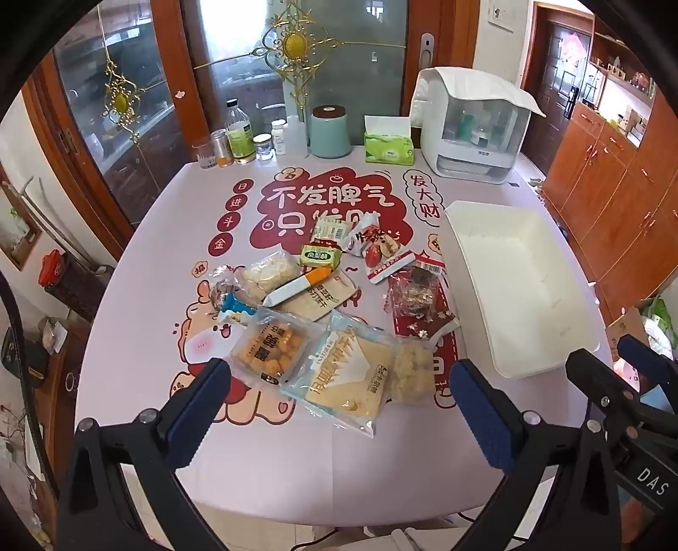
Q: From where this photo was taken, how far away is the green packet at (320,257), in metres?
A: 0.444 metres.
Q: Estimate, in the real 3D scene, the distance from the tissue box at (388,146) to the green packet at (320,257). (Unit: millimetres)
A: 385 millimetres.
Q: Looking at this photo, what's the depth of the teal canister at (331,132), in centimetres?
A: 59.3 centimetres.
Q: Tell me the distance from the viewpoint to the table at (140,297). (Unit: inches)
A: 16.9 inches.
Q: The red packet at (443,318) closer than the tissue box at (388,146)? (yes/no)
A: Yes.
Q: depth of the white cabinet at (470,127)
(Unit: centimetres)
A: 48.7 centimetres.
